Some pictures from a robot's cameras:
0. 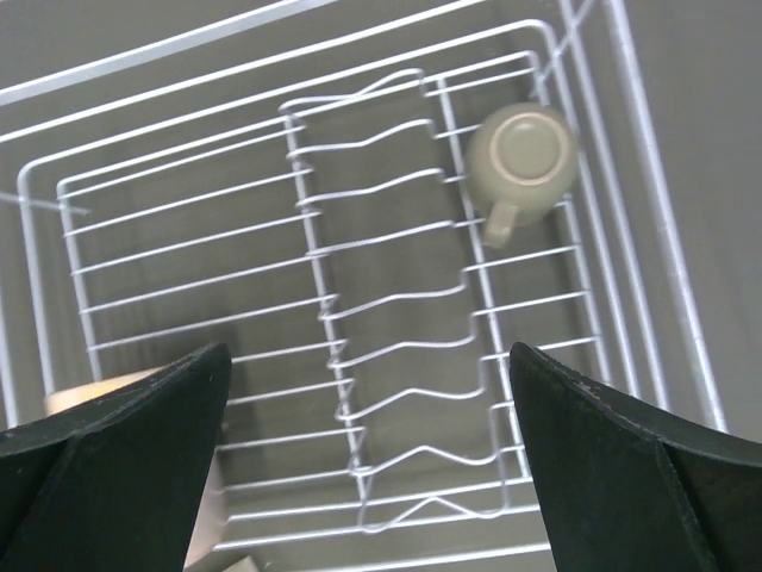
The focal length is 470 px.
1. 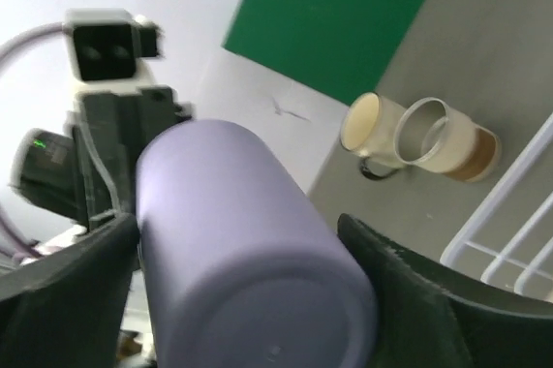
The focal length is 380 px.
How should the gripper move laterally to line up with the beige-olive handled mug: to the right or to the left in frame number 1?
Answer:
right
